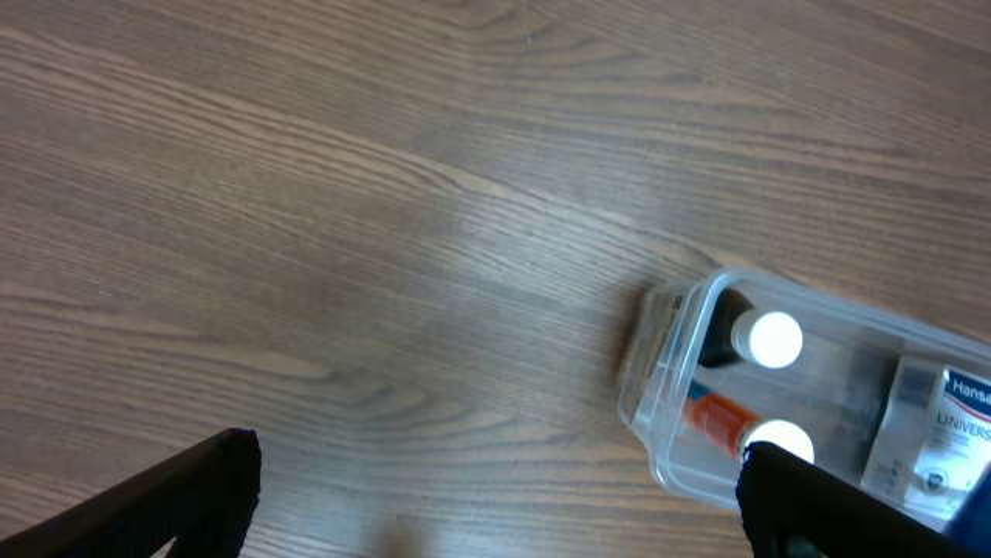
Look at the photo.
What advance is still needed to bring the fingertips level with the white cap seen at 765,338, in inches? Around 6.0 in to go.
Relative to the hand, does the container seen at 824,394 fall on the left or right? Right, as far as I can tell.
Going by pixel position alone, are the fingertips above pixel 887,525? Yes.
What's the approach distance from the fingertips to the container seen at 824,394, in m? It's 0.242 m.
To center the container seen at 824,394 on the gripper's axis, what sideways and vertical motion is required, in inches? It's 10.1 in right and 7.1 in down.
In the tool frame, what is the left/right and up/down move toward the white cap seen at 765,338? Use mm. You'd move 141 mm right and 71 mm down.
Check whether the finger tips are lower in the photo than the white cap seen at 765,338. Yes.
